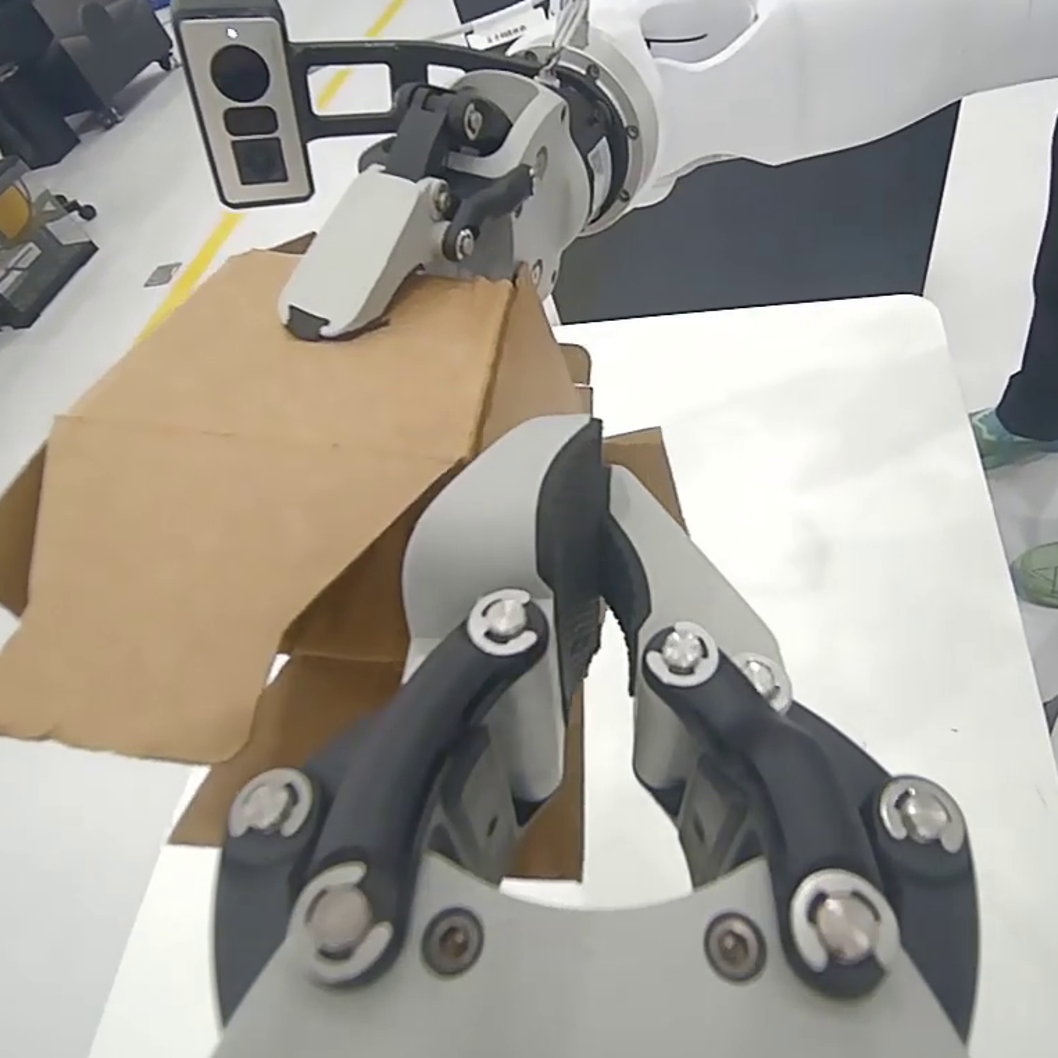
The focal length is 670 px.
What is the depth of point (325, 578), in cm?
11.5
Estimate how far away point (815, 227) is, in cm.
117.7
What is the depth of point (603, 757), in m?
0.442
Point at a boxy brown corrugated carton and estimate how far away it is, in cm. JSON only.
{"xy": [224, 504], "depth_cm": 12.1}
